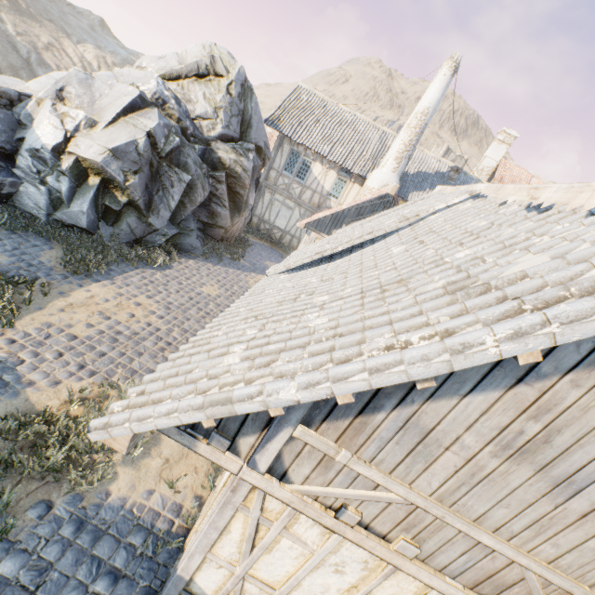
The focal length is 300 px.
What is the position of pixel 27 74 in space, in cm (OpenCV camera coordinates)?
(-2928, -2414, 3225)

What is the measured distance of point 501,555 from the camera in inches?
80.7

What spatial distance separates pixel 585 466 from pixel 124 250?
11134mm

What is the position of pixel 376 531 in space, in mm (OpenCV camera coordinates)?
(585, 1742, 2217)

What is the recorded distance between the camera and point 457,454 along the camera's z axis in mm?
1855

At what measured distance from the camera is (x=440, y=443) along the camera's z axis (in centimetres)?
186

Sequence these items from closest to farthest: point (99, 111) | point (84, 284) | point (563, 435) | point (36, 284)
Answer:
point (563, 435) < point (36, 284) < point (84, 284) < point (99, 111)

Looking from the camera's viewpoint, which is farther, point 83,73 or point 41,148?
point 83,73

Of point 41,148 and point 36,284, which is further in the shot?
point 41,148

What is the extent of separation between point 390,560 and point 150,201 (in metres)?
11.5

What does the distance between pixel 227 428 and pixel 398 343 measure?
1389mm

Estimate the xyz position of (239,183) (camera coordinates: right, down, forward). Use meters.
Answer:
(-2.63, -5.15, 13.46)

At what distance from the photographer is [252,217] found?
61.5 feet

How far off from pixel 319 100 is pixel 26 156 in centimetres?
1538

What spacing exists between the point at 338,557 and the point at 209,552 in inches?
52.3

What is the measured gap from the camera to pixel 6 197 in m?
8.71

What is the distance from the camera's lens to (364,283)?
315 centimetres

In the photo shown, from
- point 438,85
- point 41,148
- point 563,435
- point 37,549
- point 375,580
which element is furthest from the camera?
point 438,85

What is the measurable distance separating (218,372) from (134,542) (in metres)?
3.67

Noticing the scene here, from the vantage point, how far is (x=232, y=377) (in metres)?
1.96

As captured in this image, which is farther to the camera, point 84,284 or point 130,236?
point 130,236

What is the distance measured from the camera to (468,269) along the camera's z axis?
231 centimetres

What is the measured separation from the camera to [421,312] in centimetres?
193
